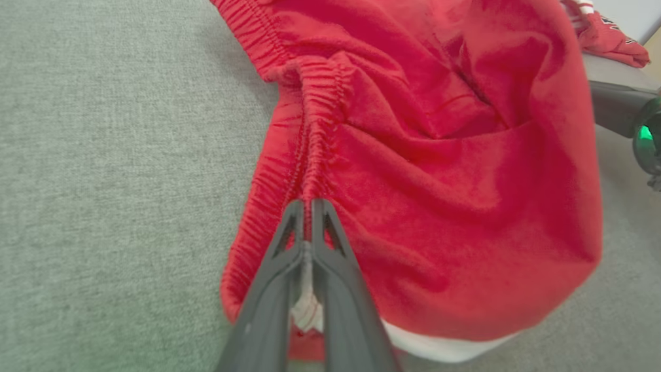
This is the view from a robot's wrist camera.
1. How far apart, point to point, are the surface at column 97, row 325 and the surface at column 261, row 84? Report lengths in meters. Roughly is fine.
0.13m.
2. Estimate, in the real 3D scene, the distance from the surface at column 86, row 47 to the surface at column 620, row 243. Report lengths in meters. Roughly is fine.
0.32m.
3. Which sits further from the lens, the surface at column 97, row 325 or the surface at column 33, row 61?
The surface at column 33, row 61.
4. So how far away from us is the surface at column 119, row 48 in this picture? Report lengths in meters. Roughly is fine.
0.16m.
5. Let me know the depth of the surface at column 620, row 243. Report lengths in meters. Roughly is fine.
0.19m.
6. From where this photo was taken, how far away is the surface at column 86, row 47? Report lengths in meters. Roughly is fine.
0.15m.
